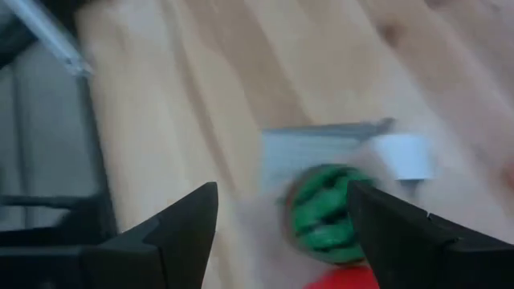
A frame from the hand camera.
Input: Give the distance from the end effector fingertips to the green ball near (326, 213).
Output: 4 cm
